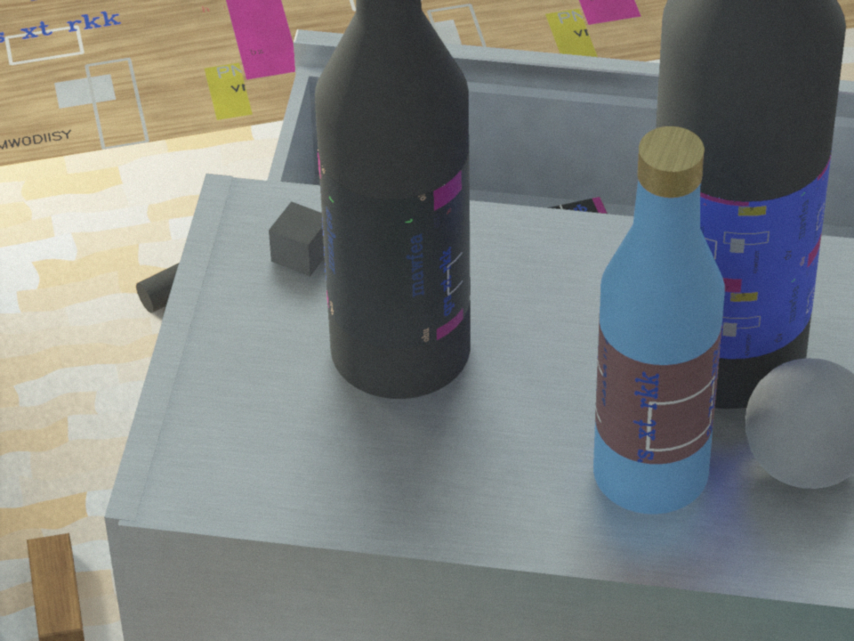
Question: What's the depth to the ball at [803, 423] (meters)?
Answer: About 1.44 meters

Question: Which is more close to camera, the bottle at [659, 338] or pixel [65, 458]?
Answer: The bottle at [659, 338]

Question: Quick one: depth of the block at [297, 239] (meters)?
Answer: About 1.58 meters

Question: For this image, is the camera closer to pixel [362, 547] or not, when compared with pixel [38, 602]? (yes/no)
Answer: Yes

